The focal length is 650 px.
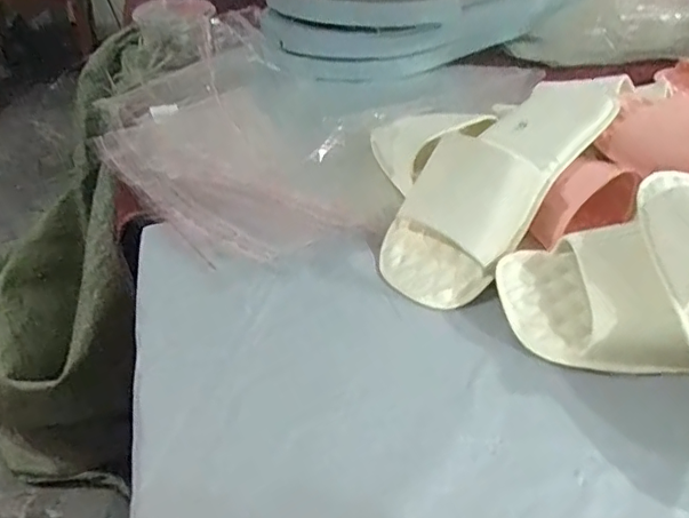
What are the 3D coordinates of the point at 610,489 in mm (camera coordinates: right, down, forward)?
(155, 134, 381)

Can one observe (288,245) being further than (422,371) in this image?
Yes

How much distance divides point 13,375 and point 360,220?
1.853 ft

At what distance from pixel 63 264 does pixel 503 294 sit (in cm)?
80.5

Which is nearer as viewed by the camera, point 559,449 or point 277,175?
point 559,449

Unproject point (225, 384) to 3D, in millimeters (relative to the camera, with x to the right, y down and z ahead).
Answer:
(-82, 87, 450)

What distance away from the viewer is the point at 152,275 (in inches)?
22.28

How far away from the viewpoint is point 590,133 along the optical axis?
563mm

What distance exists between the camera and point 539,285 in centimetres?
49.2

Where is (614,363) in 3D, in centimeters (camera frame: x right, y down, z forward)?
(18.4, 7.1, 44.5)

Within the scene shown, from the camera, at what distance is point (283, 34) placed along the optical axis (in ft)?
3.016

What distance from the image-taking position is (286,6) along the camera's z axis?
2.943ft

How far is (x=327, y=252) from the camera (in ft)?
1.826

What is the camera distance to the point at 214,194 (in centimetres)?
62.8

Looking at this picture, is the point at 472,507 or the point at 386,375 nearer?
the point at 472,507

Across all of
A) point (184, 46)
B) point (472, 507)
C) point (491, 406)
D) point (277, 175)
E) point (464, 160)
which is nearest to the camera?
point (472, 507)

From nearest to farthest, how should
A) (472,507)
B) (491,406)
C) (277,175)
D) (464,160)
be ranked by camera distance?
(472,507) < (491,406) < (464,160) < (277,175)

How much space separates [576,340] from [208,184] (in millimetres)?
366

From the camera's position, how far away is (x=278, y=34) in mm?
927

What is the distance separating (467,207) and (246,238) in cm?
19.4

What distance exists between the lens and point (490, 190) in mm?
523

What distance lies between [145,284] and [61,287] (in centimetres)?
52.5

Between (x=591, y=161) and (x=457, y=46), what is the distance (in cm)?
42.2
